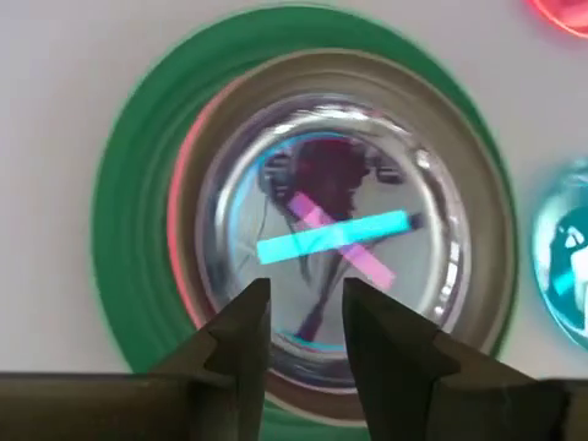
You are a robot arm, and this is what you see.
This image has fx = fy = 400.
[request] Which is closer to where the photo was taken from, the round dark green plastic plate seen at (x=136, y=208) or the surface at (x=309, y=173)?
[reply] the round dark green plastic plate seen at (x=136, y=208)
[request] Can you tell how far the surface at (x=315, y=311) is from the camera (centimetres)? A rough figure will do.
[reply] 21cm
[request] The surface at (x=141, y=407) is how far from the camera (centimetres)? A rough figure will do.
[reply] 3cm
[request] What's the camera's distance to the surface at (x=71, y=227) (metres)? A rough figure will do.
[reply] 0.19m
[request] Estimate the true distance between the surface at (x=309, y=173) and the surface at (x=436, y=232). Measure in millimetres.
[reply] 89mm
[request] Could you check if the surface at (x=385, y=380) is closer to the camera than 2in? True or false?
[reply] false
